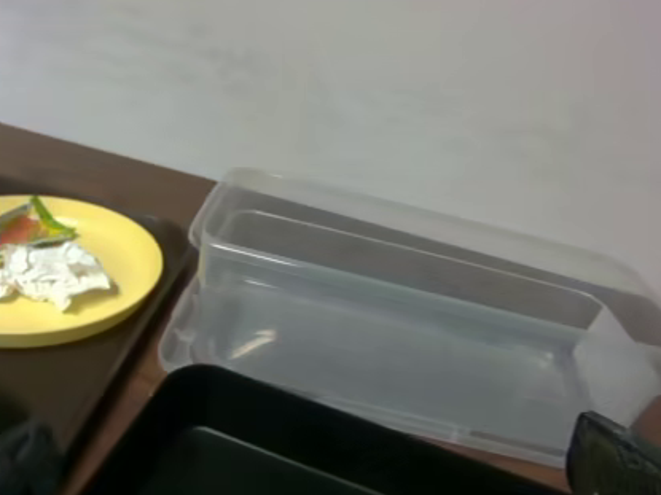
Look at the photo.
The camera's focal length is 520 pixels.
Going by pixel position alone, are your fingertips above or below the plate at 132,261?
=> Below.
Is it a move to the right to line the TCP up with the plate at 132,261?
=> no
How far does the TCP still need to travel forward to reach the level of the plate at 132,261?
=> Roughly 30.5 cm.
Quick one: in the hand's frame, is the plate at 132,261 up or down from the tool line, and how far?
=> Down: 9.2 cm.
